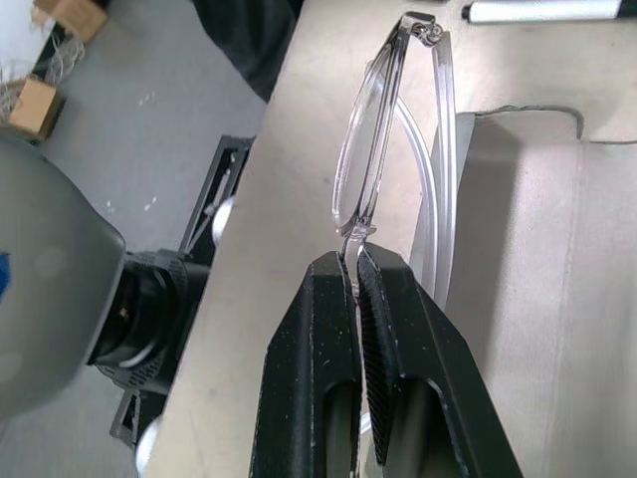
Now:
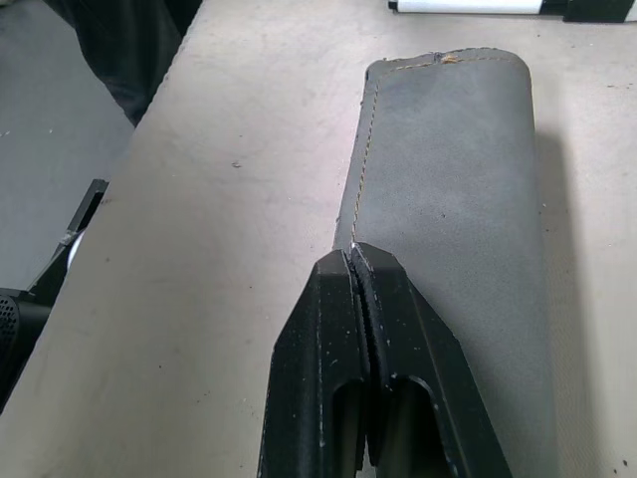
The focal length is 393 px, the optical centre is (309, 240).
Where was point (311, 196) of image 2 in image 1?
[382, 209]
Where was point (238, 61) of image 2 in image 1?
[329, 79]
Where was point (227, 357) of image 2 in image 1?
hidden
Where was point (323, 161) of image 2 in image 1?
[394, 178]
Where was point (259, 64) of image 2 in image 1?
[346, 81]
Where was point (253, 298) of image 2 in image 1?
hidden
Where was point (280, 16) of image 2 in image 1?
[365, 29]
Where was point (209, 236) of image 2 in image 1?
[307, 238]
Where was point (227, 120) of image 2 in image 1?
[320, 138]
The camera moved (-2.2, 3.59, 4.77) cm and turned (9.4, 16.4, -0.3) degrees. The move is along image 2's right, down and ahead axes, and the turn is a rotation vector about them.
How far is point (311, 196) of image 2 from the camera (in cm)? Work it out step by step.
Same point in image 1: (382, 209)
Lens distortion: small
With the camera's turn undone = (382, 209) rotated by (-9.4, -16.4, 0.3) degrees = (268, 274)
Disparity in y = 274 − 196 = 78 px
Pixels from centre = 274 − 240 = 34 px
Depth = (focal length × move down − pixels from centre × move ahead) / disparity = (393 × 3.59 − 34 × 4.77) / 78 = (1410.87 − 162.18) / 78 = 1248.69 / 78 = 16.0 cm
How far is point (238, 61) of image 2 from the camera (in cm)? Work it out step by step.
Same point in image 1: (329, 79)
Lens distortion: small
With the camera's turn undone = (329, 79) rotated by (-9.4, -16.4, 0.3) degrees = (217, 147)
Disparity in y = 147 − 61 = 86 px
Pixels from centre = 147 − 240 = -93 px
Depth = (focal length × move down − pixels from centre × move ahead) / disparity = (393 × 3.59 − (-93) × 4.77) / 86 = (1410.87 − (-443.61)) / 86 = 1854.48 / 86 = 21.6 cm
